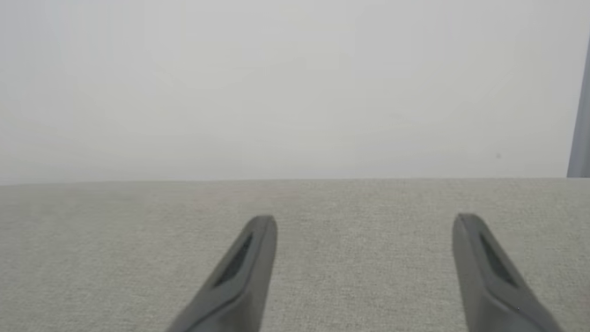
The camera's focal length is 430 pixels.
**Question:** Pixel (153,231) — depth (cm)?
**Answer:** 38.9 cm

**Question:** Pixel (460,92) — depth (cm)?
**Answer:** 54.5 cm

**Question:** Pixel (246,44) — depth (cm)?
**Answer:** 54.8 cm

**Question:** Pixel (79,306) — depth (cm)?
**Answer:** 32.3 cm

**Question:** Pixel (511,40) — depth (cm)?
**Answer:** 51.1 cm

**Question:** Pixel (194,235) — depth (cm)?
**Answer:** 37.3 cm

